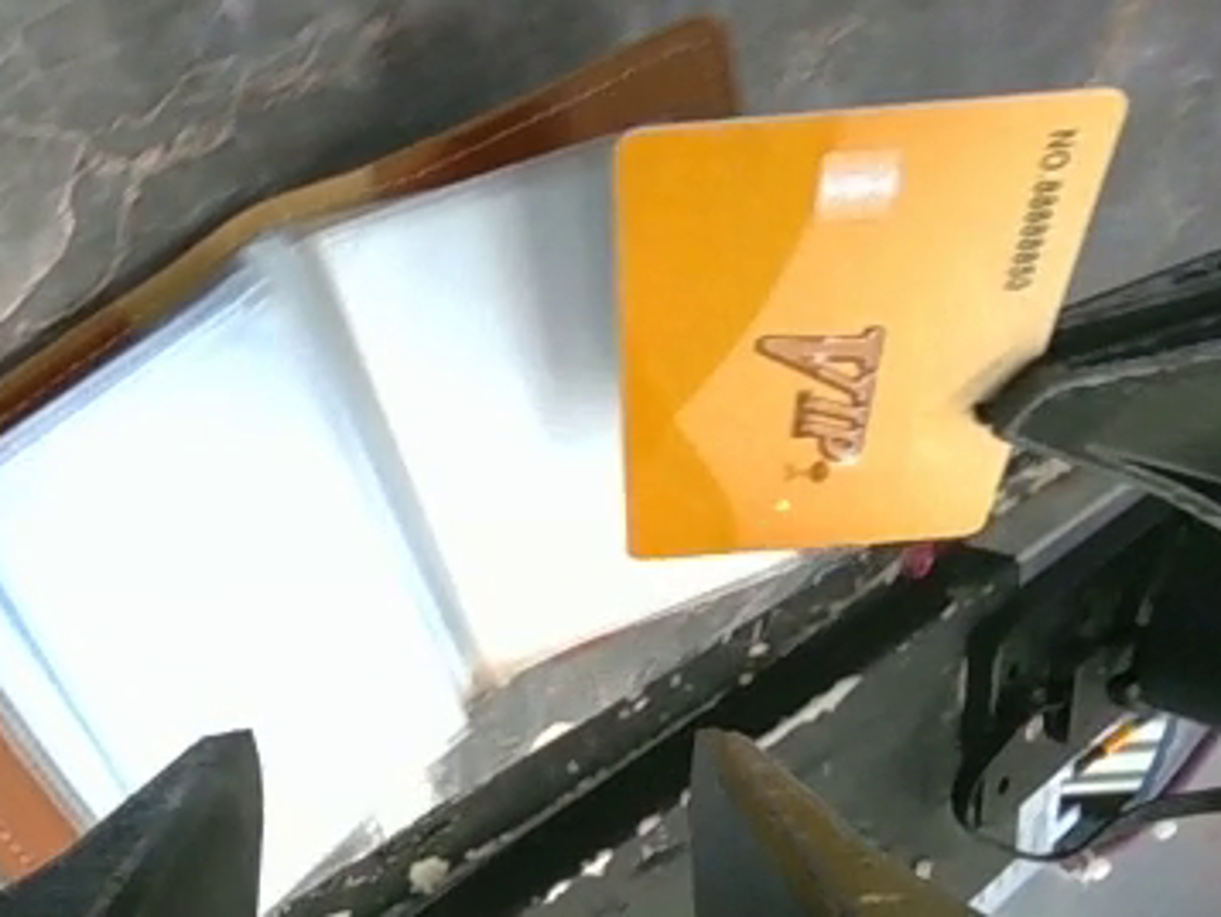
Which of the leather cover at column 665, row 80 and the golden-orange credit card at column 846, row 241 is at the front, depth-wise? golden-orange credit card
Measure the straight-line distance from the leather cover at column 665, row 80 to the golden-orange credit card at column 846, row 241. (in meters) 0.085
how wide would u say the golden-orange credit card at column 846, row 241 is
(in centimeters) 5.3
